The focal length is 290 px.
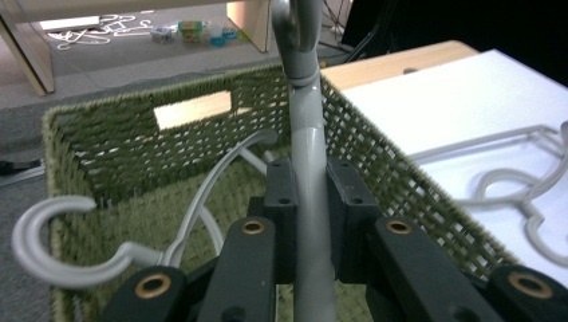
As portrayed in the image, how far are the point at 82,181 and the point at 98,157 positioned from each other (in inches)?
1.09

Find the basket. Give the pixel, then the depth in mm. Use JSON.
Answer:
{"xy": [106, 134], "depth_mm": 268}

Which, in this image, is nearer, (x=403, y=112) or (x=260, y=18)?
(x=403, y=112)

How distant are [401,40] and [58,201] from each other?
1.639m

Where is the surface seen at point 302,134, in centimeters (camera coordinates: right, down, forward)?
(0.7, -1.1, 11.8)

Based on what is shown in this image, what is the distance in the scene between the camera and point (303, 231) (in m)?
0.092

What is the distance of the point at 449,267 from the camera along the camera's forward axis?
5.7cm

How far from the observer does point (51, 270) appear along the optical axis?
14.8 cm

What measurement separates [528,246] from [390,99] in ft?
0.934

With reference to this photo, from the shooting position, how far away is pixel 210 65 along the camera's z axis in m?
1.686

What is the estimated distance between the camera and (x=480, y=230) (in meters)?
0.204

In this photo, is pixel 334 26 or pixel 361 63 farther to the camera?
pixel 334 26

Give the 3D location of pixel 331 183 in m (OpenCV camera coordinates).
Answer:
(0.015, 0.007, 0.094)

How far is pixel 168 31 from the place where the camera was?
1.827 metres

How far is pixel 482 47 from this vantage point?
3.757ft

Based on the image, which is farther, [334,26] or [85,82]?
[334,26]

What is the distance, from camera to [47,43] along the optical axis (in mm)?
1626

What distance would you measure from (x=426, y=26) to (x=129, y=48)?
1.618m
